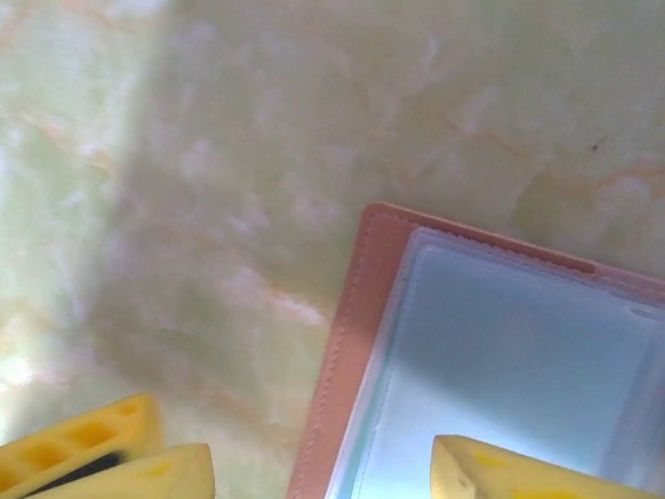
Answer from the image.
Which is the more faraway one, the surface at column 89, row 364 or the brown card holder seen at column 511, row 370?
The surface at column 89, row 364.

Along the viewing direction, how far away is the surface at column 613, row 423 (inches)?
Roughly 4.3 in.

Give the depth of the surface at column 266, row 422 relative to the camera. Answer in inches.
Roughly 6.3 in.

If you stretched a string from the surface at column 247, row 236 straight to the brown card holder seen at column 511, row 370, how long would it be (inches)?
Roughly 3.5 in.

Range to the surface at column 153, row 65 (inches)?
Roughly 6.9 in.

